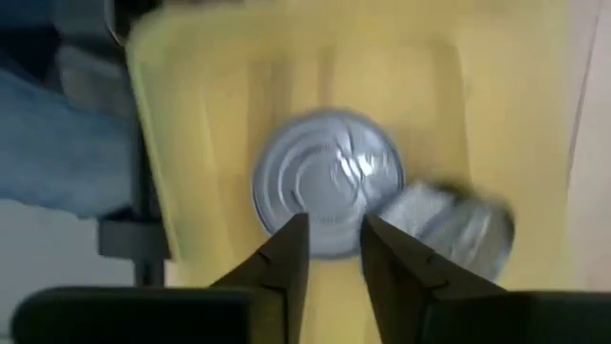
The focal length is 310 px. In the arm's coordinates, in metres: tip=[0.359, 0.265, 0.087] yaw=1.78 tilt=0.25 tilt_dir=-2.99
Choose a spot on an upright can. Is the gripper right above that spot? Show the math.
Upright can: pixel (327, 182)
Spot straight below the gripper: (323, 195)
Error right in the image ≈ 0.003 m
Error up in the image ≈ 0.008 m
Image right, in the arm's axes = (cos(yaw), sin(yaw)) = (cos(1.78), sin(1.78)) = (-0.208, 0.978)
Image up, in the arm's axes = (-sin(yaw), cos(yaw)) = (-0.978, -0.208)
Move = error right × image right + error up × image up = 0.003 × (-0.208, 0.978) + 0.008 × (-0.978, -0.208) = (-0.008, 0.001) m
Target = tip + move = (0.359, 0.265) + (-0.008, 0.001) = (0.351, 0.266) m
Distance to move = √((-0.008)² + 0.001²) = 0.008 m
Lined up (within 0.02 m)? 0.008 < 0.02, so yes
